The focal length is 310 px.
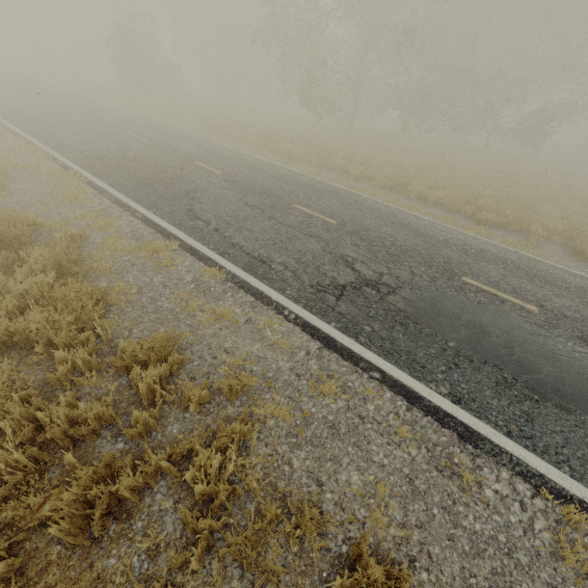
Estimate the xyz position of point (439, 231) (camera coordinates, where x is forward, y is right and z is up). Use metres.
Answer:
(9.20, 4.39, 1.89)

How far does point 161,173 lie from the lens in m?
9.99

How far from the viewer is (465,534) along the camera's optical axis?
3.04 metres

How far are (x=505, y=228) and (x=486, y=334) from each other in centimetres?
784

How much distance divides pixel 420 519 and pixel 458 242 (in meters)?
7.52

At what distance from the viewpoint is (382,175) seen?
13.7 meters

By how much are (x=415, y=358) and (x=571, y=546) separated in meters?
2.41

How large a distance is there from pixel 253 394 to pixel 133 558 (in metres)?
1.78

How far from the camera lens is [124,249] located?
635 cm

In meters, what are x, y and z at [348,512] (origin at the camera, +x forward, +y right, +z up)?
(3.07, 0.54, -2.15)

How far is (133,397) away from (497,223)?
41.6 ft

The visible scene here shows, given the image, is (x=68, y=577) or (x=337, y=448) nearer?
(x=68, y=577)

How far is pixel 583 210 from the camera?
1315 cm

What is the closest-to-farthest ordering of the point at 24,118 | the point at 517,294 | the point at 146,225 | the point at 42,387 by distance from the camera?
the point at 42,387, the point at 517,294, the point at 146,225, the point at 24,118

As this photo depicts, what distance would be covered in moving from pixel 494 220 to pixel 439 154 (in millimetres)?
12845

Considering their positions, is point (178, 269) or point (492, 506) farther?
point (178, 269)

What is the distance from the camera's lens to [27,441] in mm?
3177

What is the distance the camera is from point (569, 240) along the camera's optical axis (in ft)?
34.4

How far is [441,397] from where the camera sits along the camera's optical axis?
417 centimetres

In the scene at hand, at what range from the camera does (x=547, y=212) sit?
13.0 meters

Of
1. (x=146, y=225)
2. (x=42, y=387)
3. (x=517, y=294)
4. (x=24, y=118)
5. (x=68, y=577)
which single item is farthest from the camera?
(x=24, y=118)

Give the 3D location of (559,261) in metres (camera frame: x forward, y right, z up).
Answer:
(9.16, 8.04, 0.99)

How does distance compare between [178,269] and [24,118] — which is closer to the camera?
[178,269]
